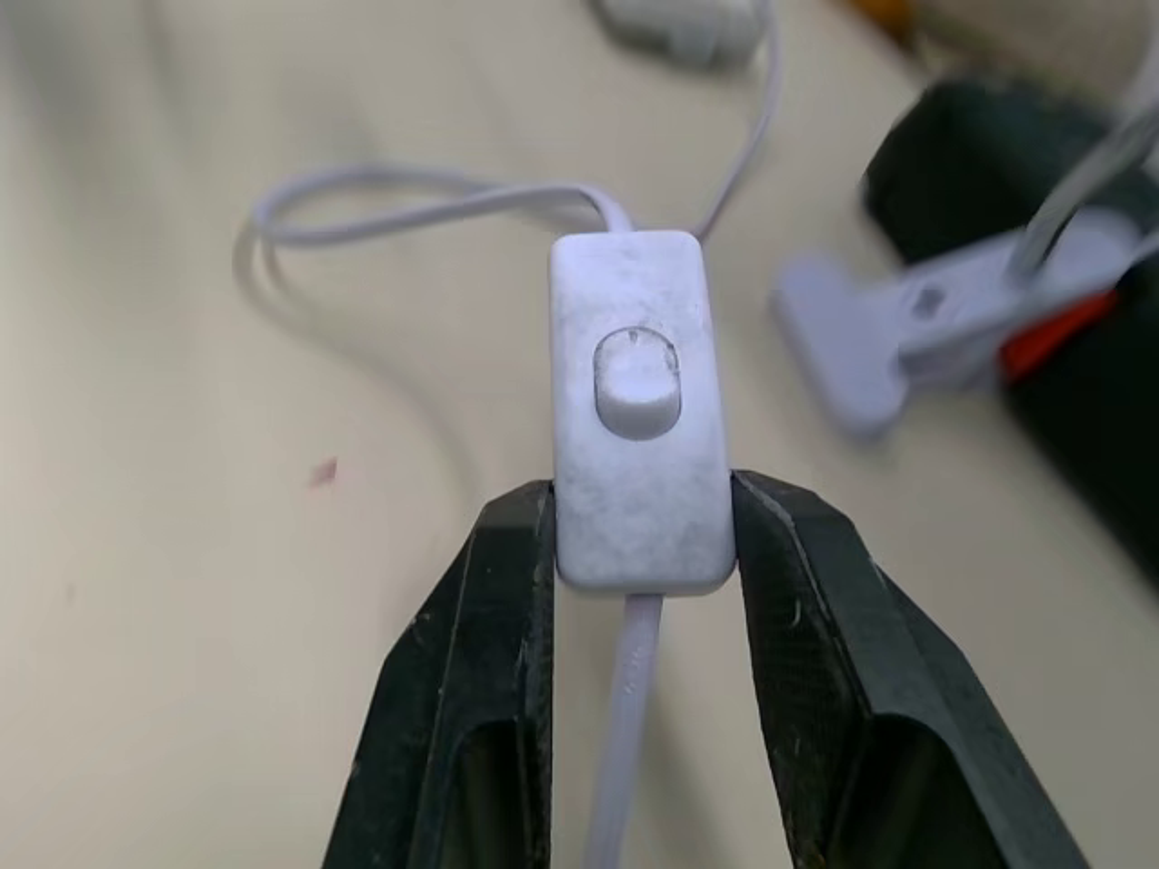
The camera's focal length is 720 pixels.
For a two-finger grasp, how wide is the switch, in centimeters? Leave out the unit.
1.1
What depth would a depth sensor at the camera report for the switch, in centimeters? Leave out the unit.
9.3
